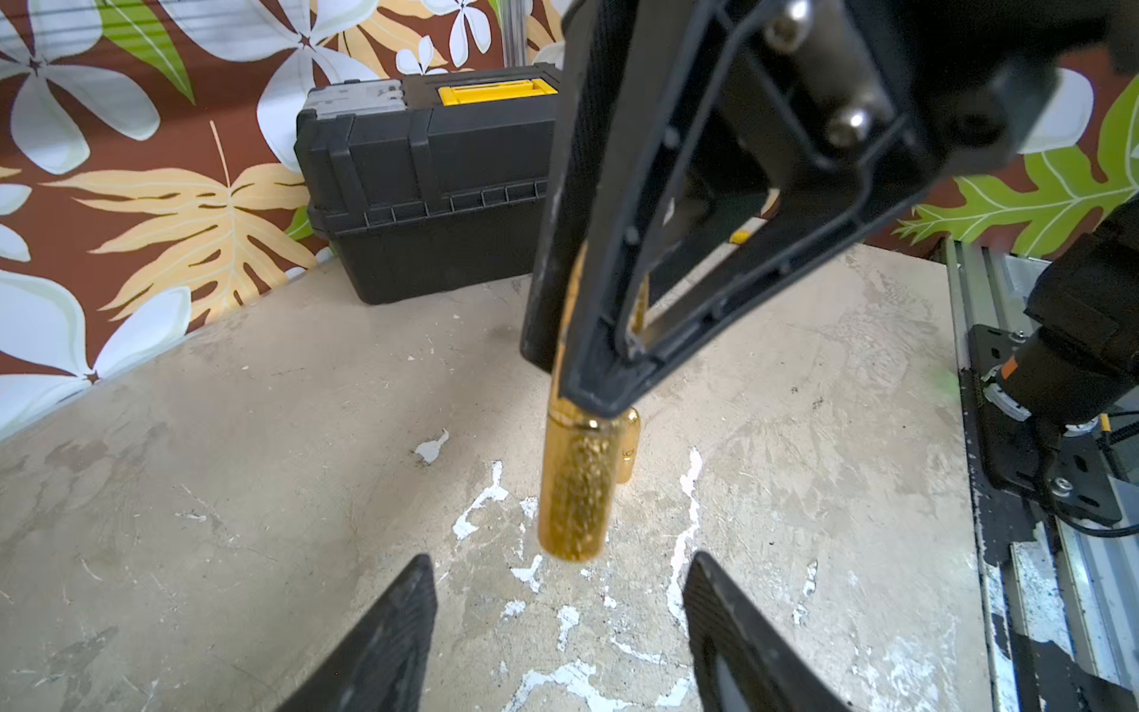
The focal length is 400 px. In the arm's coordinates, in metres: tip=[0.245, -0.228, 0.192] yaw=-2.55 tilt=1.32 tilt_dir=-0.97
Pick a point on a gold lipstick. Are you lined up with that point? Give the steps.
Gold lipstick: at (576, 492)
Where the gripper would land, going straight down: (566, 575)
Offset right in the image ≈ 0.003 m
Offset up in the image ≈ 0.010 m
Image right, in the arm's axes = (cos(yaw), sin(yaw)) = (cos(-2.55), sin(-2.55)) = (-0.830, -0.558)
Image up, in the arm's axes = (-sin(yaw), cos(yaw)) = (0.558, -0.830)
Move = offset right × image right + offset up × image up = 0.003 × (-0.830, -0.558) + 0.010 × (0.558, -0.830) = (0.003, -0.010) m
Goal = tip + move = (0.245, -0.228) + (0.003, -0.010) = (0.248, -0.238) m
Length of the move = √(0.003² + (-0.010)²) = 0.010 m
Lined up (within 0.02 m)? 0.010 < 0.02, so yes
